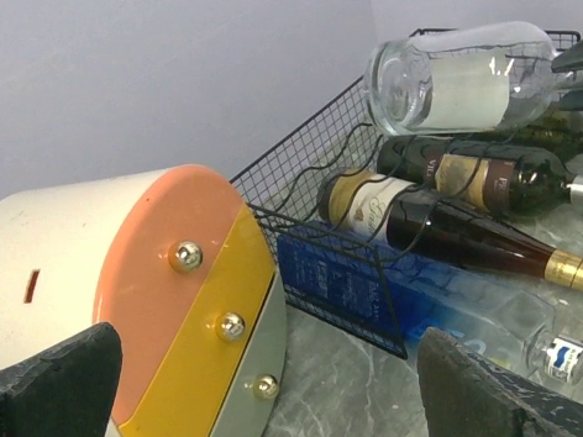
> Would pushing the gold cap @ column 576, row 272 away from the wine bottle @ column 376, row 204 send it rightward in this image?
yes
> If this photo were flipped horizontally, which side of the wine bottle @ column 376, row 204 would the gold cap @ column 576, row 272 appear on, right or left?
left
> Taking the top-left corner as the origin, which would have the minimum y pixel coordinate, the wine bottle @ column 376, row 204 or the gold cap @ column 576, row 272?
the wine bottle
